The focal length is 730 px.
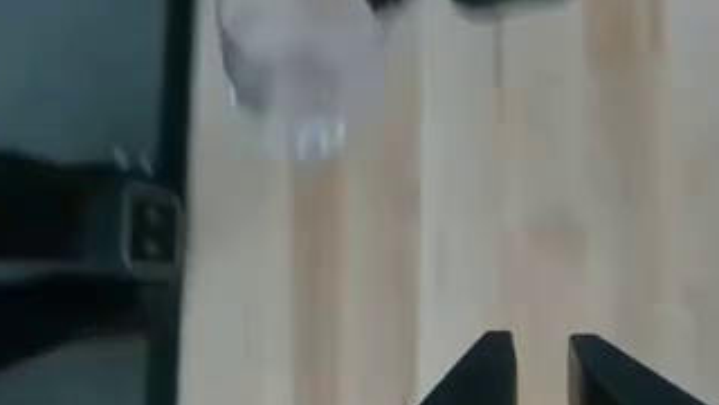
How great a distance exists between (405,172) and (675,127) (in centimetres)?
14.7

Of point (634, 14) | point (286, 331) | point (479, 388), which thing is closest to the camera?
point (479, 388)

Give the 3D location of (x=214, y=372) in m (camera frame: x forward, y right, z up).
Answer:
(0.424, -0.079, -0.095)

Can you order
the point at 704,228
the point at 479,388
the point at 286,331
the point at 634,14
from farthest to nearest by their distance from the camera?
the point at 286,331, the point at 634,14, the point at 704,228, the point at 479,388

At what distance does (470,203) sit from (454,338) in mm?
73

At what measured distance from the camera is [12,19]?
1.55m

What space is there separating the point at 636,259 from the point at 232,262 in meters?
0.23

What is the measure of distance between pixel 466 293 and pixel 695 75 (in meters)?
0.17

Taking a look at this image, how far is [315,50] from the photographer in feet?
1.44

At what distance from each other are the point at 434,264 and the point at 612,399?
315 millimetres

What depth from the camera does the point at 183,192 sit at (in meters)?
0.44

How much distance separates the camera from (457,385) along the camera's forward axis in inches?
3.27

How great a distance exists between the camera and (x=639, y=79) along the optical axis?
0.37 meters

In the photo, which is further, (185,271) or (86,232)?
(185,271)

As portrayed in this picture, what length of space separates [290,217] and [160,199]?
69 millimetres

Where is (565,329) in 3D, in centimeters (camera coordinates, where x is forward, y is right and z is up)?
(36.5, 10.7, -6.6)

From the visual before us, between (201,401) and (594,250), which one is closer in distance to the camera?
(594,250)

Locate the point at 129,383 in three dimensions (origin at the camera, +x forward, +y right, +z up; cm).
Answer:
(43.6, -12.7, -10.3)

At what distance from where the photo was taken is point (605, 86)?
0.38 metres

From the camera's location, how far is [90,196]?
15.89 inches

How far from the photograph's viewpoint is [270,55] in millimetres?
446

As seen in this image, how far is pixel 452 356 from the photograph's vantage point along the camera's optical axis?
1.255ft

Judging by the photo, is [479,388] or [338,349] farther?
[338,349]
